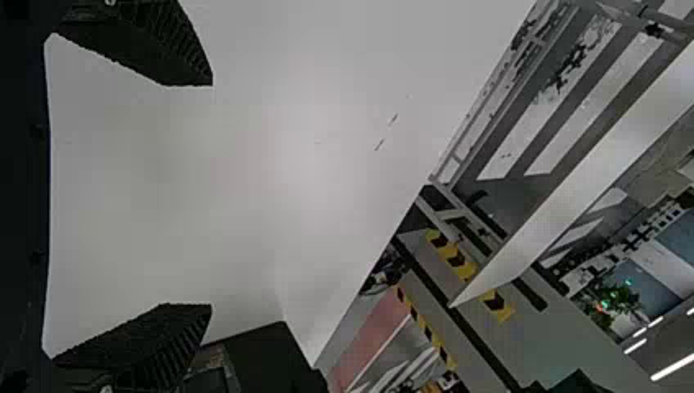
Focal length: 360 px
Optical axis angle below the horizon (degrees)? 33
